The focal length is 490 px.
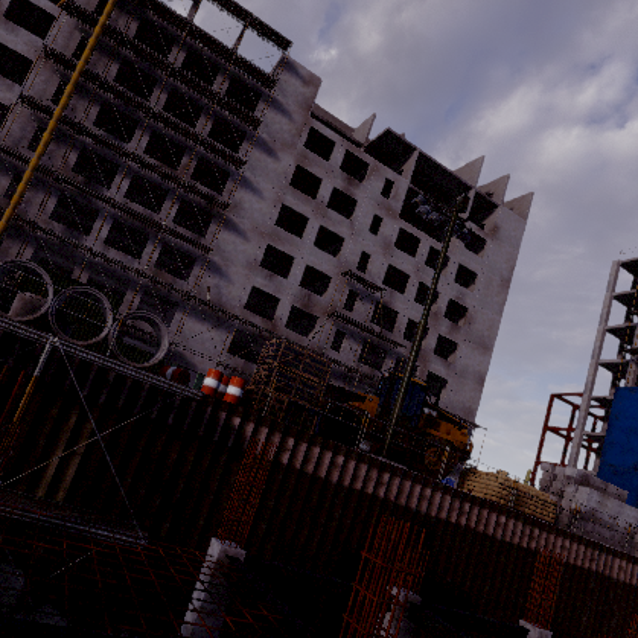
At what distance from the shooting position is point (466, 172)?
57761mm

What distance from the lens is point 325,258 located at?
45.1 m

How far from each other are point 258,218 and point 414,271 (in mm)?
17010

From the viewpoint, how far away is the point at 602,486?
2473 cm

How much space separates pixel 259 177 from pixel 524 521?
33.3m

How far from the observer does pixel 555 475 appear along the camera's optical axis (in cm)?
2506

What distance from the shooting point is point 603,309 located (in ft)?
189

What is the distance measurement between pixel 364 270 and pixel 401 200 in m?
7.55

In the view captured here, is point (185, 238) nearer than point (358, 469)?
No

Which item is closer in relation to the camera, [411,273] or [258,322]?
[258,322]

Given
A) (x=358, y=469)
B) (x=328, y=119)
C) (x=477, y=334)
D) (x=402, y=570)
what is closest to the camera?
(x=402, y=570)

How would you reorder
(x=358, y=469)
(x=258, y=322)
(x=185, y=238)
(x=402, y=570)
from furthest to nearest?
(x=258, y=322) > (x=185, y=238) > (x=358, y=469) > (x=402, y=570)

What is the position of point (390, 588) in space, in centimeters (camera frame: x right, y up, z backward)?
(86, -330, -581)

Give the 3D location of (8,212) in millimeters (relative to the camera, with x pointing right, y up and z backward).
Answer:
(-20299, 6900, -30545)

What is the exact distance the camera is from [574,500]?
77.3 ft

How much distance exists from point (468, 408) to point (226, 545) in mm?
45217

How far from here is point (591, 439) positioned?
178ft

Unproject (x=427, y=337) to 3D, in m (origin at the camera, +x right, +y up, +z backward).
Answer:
(10.56, -2.04, -50.10)

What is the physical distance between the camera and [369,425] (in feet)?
69.6

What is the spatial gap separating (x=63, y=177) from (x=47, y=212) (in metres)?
2.86

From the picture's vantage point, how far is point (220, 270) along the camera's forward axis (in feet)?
131

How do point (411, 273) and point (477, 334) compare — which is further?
point (477, 334)

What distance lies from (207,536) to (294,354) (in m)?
6.61
